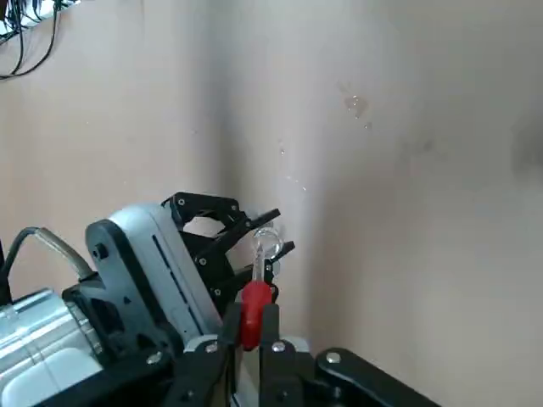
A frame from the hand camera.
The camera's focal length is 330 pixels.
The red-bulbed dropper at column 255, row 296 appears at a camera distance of 0.155m.
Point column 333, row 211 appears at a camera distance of 0.457m.
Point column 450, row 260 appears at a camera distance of 0.391m.
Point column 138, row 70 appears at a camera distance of 0.612m.
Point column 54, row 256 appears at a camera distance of 0.880m.
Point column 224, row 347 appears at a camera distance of 0.113m.
